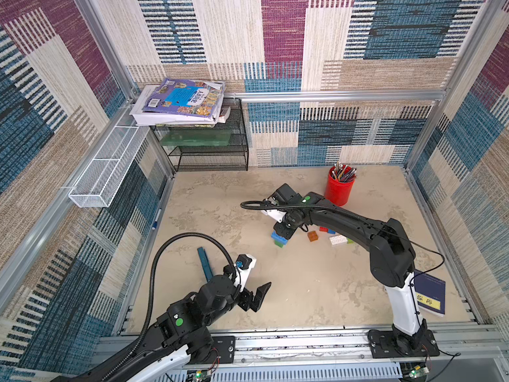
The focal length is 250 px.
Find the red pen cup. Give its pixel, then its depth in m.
(340, 180), 1.046 m
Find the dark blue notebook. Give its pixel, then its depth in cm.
(430, 292), 84.7 cm
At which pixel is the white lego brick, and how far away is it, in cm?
(338, 239), 96.2 cm
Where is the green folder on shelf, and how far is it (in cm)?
(166, 137), 100.9 cm
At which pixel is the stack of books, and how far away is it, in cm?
(173, 102), 80.8 cm
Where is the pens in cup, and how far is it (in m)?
(343, 173), 1.038 m
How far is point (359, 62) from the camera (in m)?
0.883
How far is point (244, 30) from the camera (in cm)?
78.9
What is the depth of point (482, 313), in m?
0.843
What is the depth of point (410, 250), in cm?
55.8
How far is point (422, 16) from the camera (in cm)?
77.3
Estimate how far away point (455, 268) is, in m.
0.960
